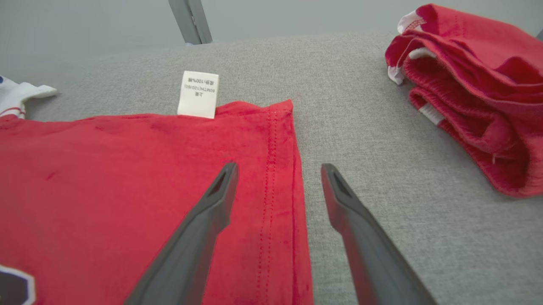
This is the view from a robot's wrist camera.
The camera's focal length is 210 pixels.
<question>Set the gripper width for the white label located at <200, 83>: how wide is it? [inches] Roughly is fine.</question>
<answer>I'd estimate 1 in.</answer>
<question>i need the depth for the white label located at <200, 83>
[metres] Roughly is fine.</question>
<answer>Its depth is about 0.15 m.</answer>
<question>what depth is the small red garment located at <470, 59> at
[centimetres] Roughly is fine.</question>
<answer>Close to 12 cm.</answer>
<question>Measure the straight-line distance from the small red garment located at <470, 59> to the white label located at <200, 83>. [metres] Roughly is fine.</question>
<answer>I'd say 0.17 m.</answer>
